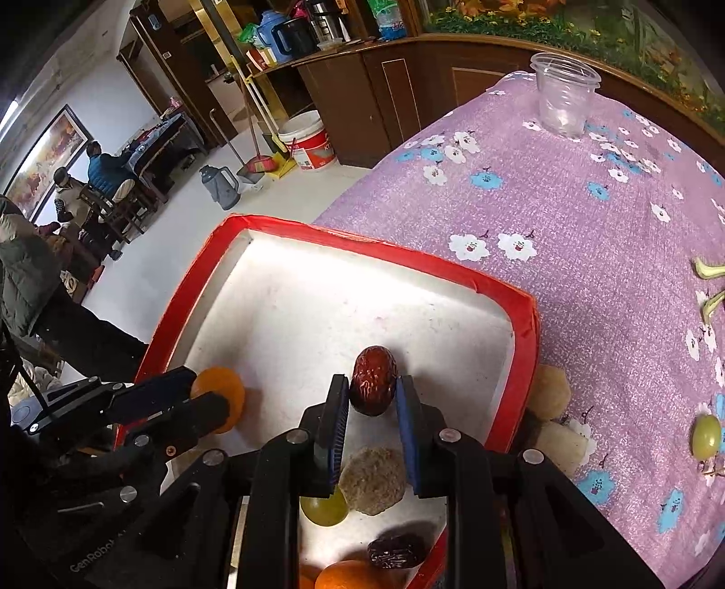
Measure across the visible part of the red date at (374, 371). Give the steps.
Real span ~ 3.2 cm
Edges: (367, 415), (379, 345)
Span in pixels = sqrt((379 - 367)**2 + (415 - 345)**2) = 71 px
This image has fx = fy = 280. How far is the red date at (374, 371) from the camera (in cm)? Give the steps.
Depth = focal length * real span / span in pixels = 280 * 3.2 / 71 = 12.6 cm
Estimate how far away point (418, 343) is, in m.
0.142
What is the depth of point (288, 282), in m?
0.174
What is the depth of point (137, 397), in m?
0.101
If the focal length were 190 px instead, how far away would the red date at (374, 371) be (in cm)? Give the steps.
Depth = focal length * real span / span in pixels = 190 * 3.2 / 71 = 8.6 cm
